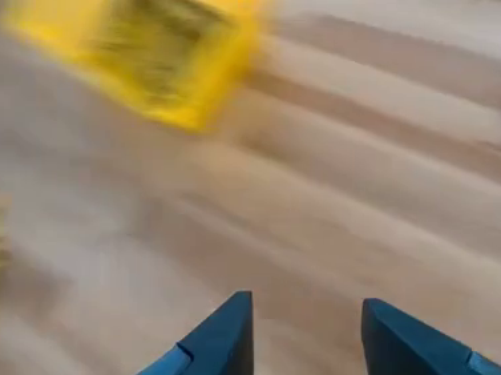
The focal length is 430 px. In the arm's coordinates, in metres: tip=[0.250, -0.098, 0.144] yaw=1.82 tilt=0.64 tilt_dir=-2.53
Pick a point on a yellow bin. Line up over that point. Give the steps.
Yellow bin: pixel (161, 52)
Going straight down, the gripper lands at: (362, 330)
Offset right in the image ≈ -0.136 m
Offset up in the image ≈ 0.199 m
Image right, in the arm's axes = (cos(yaw), sin(yaw)) = (cos(1.82), sin(1.82)) = (-0.247, 0.969)
Image up, in the arm's axes = (-sin(yaw), cos(yaw)) = (-0.969, -0.247)
Move = offset right * image right + offset up * image up = -0.136 * (-0.247, 0.969) + 0.199 * (-0.969, -0.247) = (-0.159, -0.181) m
Goal = tip + move = (0.250, -0.098) + (-0.159, -0.181) = (0.091, -0.279) m
Distance to move = sqrt((-0.159)^2 + (-0.181)^2) = 0.241 m
Lined up already (within 0.02 m)? 0.241 >= 0.02, so no
